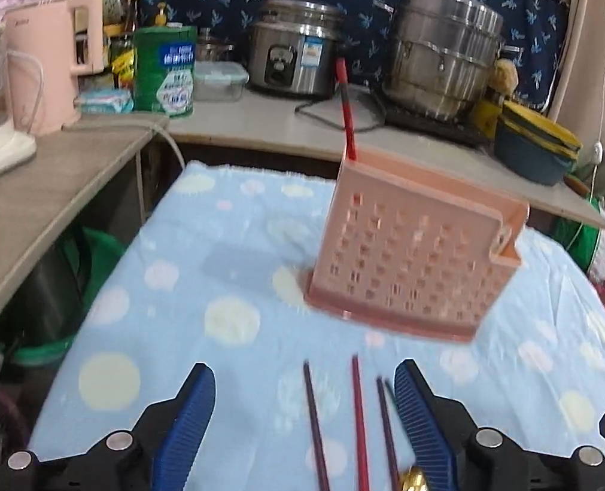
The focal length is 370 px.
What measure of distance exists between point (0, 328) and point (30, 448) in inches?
13.76

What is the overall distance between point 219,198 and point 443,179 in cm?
28.0

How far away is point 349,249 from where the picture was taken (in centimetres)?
30.5

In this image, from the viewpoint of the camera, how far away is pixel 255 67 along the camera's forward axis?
0.838 meters

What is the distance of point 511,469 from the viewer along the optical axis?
58 millimetres

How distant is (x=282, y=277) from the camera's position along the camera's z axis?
1.208 feet

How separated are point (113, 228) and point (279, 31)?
58.1 cm

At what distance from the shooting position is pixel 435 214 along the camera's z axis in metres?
0.270

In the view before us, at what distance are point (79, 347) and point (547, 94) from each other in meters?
1.330

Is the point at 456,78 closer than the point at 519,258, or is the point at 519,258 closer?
the point at 519,258

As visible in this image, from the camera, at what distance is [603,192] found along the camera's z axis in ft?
3.504

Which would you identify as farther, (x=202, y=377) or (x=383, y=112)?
(x=383, y=112)

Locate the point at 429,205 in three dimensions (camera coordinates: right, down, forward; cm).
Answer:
(9.6, -3.1, 26.7)

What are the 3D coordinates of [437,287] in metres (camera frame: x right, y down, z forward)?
(0.120, 0.036, 0.311)

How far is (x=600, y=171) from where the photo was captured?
1.036 m

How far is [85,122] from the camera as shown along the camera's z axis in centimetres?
54.4

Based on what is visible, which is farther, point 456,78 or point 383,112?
point 383,112

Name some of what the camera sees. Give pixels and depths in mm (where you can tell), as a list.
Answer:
- pink perforated utensil holder [416,265]: 298 mm
- rice cooker [296,56]: 795 mm
- pink kettle [54,62]: 445 mm
- steel steamer pot [446,50]: 691 mm
- green tin [170,74]: 601 mm
- blue dotted cloth [212,361]
